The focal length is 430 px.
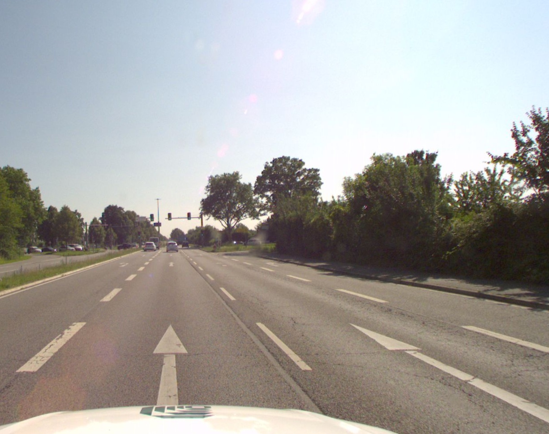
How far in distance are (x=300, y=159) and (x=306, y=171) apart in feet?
12.0

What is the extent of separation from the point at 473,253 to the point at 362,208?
810 cm

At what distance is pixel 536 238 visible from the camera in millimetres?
15571

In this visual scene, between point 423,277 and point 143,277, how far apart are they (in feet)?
35.7

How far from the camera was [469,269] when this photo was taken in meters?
17.8

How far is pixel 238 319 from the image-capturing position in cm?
840

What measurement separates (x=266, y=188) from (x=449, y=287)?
43874mm

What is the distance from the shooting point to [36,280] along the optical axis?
15041mm

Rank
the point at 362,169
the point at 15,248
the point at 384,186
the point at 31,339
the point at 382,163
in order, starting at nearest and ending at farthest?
the point at 31,339, the point at 384,186, the point at 382,163, the point at 362,169, the point at 15,248

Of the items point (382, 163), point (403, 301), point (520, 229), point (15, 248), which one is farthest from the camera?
point (15, 248)

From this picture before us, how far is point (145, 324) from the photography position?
305 inches

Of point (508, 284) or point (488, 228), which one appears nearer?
point (508, 284)

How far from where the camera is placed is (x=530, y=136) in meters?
16.9

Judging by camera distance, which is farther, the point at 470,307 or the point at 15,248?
the point at 15,248

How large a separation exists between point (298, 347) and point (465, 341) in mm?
2706

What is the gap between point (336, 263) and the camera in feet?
90.3

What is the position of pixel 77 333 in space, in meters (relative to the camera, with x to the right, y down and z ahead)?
(-3.33, 1.94, 6.71)

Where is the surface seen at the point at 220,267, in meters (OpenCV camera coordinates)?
(-3.28, 2.89, 25.10)

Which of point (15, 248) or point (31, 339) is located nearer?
point (31, 339)

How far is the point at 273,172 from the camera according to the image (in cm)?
6054

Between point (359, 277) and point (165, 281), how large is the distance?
8833 millimetres

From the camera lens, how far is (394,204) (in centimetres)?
2421

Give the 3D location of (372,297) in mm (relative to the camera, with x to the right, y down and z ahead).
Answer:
(2410, 2136, 12370)
